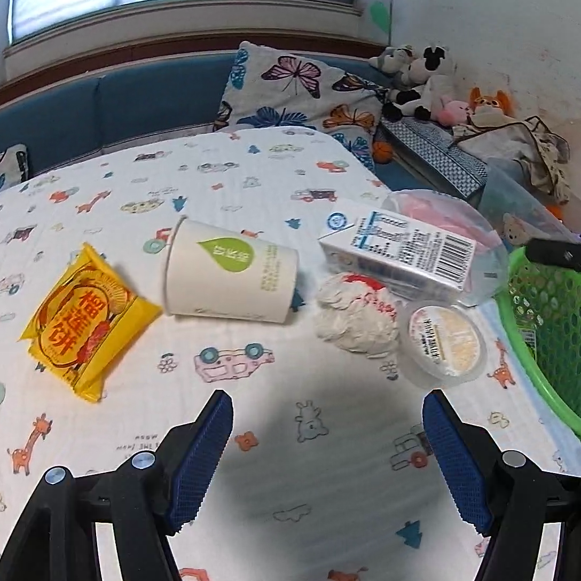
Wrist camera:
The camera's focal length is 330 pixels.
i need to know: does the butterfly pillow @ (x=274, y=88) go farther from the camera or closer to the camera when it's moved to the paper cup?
closer
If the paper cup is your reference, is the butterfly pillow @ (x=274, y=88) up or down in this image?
up
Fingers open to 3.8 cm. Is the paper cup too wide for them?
yep
